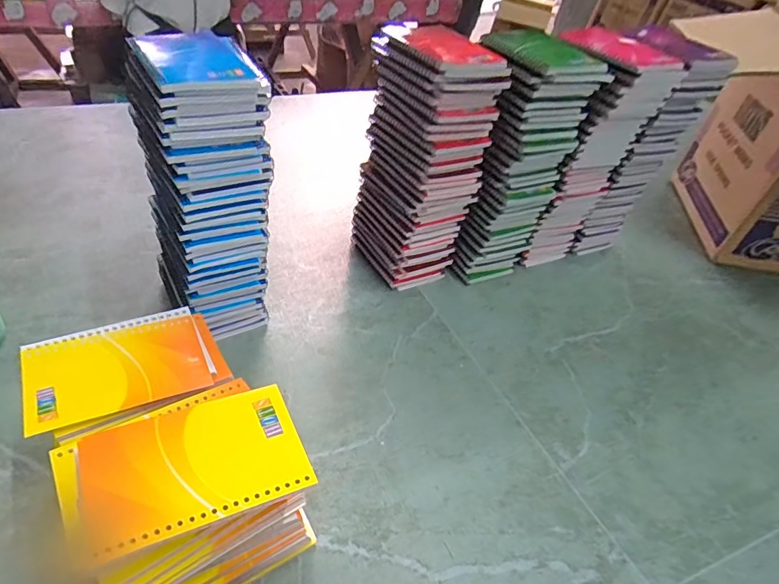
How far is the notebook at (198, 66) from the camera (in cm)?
40.6
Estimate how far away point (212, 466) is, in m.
0.29
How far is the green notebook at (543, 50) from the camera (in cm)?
51.7
